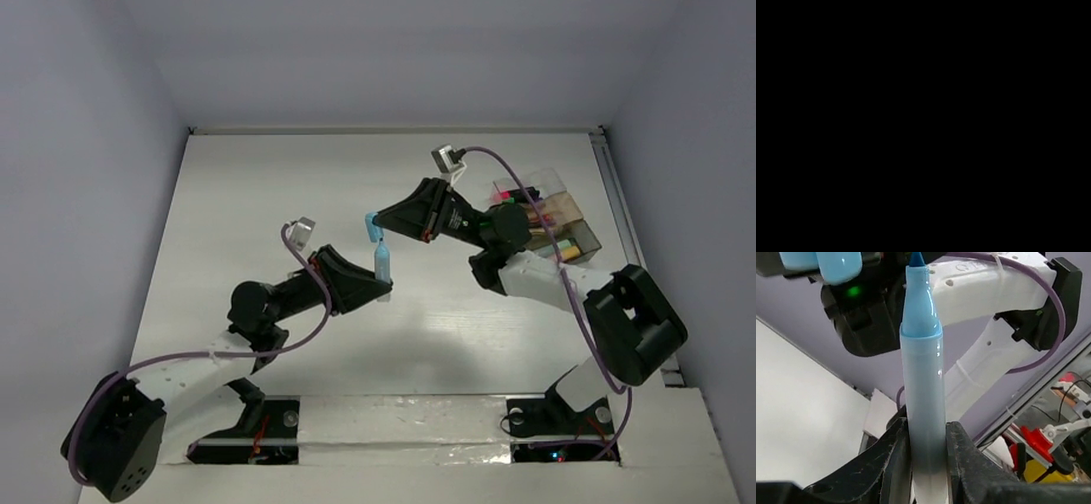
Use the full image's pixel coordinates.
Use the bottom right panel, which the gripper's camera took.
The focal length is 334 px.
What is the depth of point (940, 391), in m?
0.115
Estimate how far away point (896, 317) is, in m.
0.285
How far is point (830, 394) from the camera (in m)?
0.658
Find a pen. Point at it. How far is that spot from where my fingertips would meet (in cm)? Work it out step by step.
Where the fingertips would meet: at (929, 425), depth ≈ 14.9 cm
Pen: at (922, 393), depth ≈ 11.3 cm
Ahead = object depth - fingertip depth = 11.3 - 14.9 = -3.6 cm
Right of the fingertips ≈ -0.1 cm
Down from the fingertips ≈ -1.5 cm
Distance = √(ahead² + right² + down²) = √((-3.6)² + (-0.1)² + (-1.5)²) = 3.9 cm
